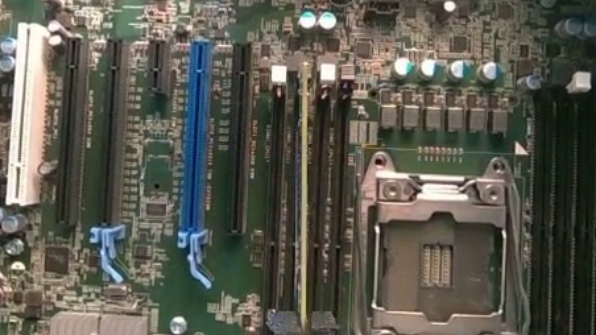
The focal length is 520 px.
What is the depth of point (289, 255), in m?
0.25
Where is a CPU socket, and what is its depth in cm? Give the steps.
Location: (439, 289)
Opposite edges: (353, 261), (520, 269)
Apparent size = sqrt((520 - 353)**2 + (269 - 261)**2) = 167 px
Physical size ~ 7.8 cm
Distance = focal length * physical size / apparent size = 520 * 7.8 / 167 = 24.3 cm
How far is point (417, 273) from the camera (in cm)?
24.5
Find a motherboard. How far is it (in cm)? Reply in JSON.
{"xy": [219, 147], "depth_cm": 25.4}
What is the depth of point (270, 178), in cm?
25.0
